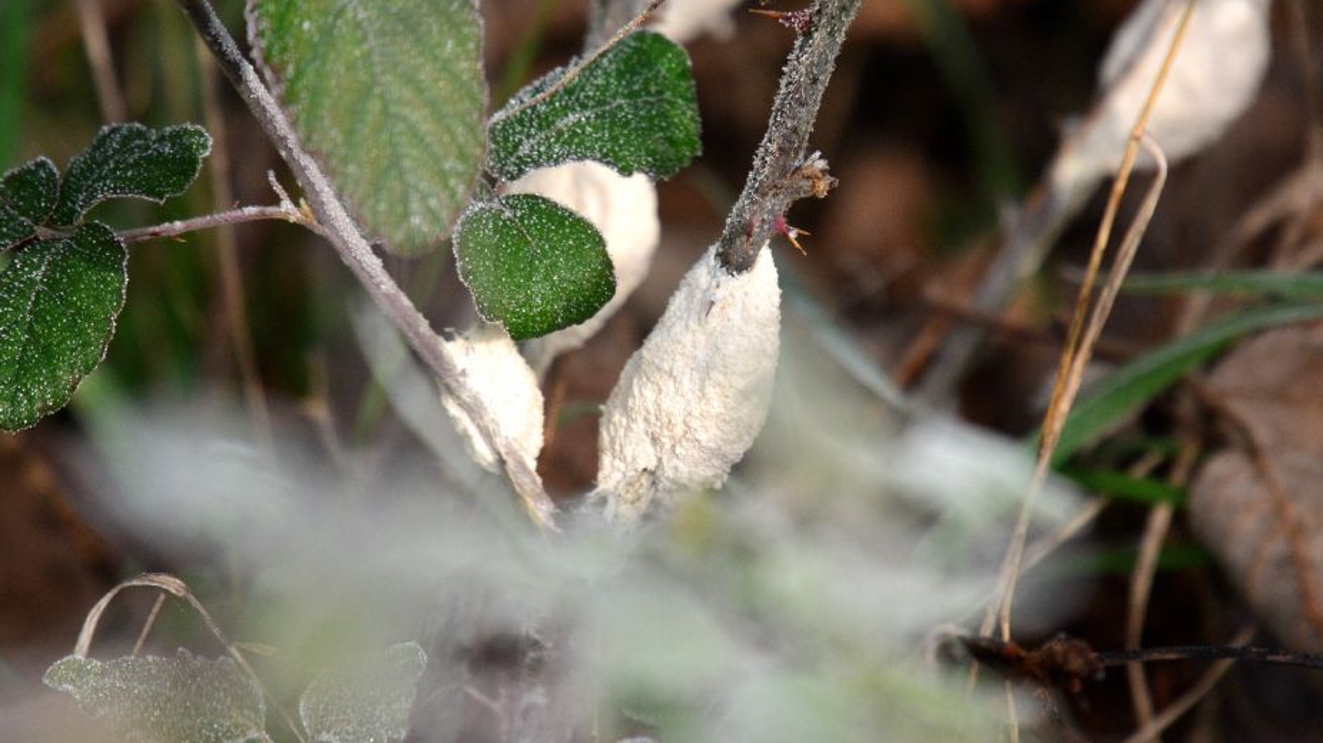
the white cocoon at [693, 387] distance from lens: 10.9 inches
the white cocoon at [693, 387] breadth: 0.8 inches
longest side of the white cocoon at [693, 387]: 1.6 inches
